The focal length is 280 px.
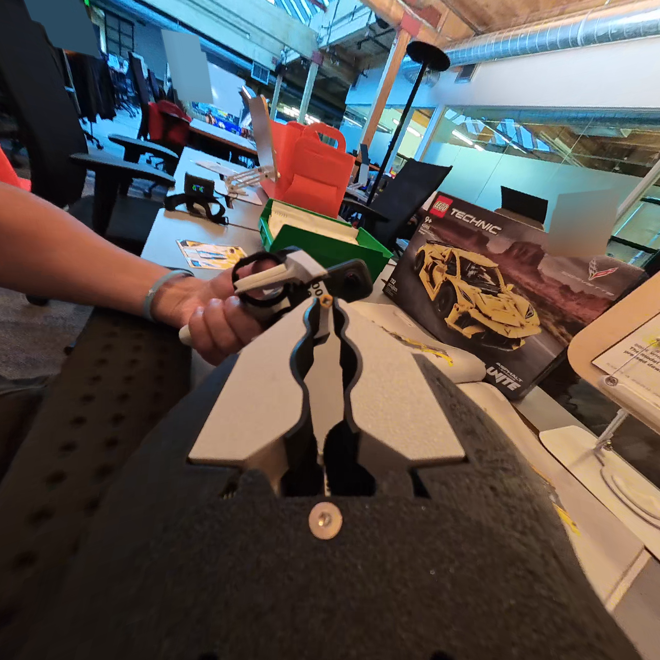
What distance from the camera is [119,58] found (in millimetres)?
4824

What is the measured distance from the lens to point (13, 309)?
1.107 metres

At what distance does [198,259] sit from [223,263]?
44mm

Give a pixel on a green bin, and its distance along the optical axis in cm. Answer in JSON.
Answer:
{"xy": [321, 242], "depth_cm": 59.5}

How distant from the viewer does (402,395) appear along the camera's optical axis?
80 millimetres

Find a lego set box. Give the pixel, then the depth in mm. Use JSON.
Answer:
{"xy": [499, 285], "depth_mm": 512}

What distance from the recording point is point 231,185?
39.22 inches

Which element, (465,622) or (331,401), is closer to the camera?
(465,622)

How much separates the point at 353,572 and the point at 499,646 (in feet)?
0.067

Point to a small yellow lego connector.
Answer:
[326,300]

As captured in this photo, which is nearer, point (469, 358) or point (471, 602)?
point (471, 602)

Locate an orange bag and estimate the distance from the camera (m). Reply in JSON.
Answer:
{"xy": [310, 171], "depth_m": 1.028}

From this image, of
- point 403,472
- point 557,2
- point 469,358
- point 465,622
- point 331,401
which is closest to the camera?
point 465,622

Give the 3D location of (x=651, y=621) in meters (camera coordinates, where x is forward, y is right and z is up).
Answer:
(0.254, 0.295, -0.267)

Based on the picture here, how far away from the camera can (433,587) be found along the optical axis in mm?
42

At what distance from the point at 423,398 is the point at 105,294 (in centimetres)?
33.4

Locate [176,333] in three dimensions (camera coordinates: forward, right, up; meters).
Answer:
(0.321, -0.177, -0.004)

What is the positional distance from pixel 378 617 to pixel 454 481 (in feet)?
0.096

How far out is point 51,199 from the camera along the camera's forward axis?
80.4 centimetres

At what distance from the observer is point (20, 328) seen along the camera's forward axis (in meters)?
1.049

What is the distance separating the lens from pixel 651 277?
1.237 ft

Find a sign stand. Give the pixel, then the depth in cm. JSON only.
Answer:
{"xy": [624, 357], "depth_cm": 36.0}

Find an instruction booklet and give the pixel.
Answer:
(421, 343)
